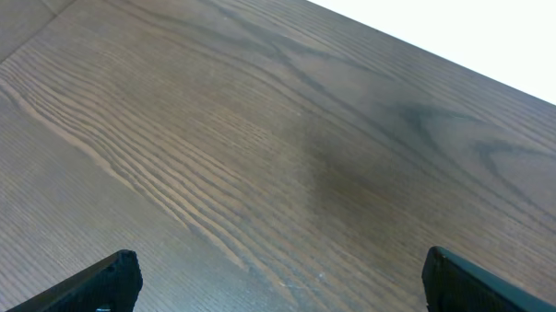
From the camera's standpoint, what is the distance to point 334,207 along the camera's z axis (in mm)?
321

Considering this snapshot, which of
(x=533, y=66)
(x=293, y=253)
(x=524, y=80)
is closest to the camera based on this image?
(x=293, y=253)

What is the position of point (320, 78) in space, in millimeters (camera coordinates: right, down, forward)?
(54, -99, 384)

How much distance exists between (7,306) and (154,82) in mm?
290

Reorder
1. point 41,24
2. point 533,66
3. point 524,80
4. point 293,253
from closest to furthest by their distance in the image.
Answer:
point 293,253 → point 533,66 → point 524,80 → point 41,24

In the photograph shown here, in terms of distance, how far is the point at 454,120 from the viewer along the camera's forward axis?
355 mm

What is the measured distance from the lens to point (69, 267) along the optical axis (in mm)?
307

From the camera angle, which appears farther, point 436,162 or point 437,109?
point 437,109

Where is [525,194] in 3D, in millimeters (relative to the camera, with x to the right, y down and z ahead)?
(262, 41, 318)

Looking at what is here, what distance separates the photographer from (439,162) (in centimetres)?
33.5

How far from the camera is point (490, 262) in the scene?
11.55 inches

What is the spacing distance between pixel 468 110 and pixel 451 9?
117 millimetres

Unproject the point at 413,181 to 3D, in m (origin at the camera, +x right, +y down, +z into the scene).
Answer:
(0.148, 0.028, 0.328)

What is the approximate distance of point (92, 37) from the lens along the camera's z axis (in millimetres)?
429

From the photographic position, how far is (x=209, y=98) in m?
0.380

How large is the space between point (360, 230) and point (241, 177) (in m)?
0.140

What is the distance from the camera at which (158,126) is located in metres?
0.367

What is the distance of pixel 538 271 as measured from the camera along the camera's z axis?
0.289 m

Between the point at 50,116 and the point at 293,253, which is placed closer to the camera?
the point at 293,253

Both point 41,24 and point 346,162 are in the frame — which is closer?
point 346,162

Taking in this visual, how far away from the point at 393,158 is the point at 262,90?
0.583 ft

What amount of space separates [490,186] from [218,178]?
0.973ft

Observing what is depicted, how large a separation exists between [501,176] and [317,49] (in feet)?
0.864
